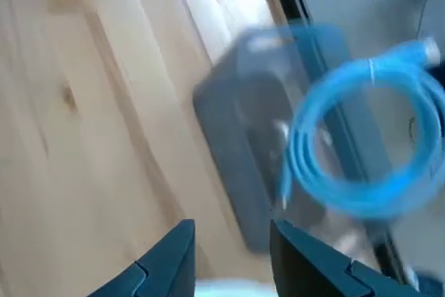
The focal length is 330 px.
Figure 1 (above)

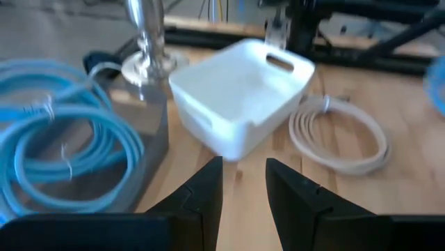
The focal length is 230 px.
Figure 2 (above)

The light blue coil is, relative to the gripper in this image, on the left.
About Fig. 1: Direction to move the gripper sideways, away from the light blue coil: left.
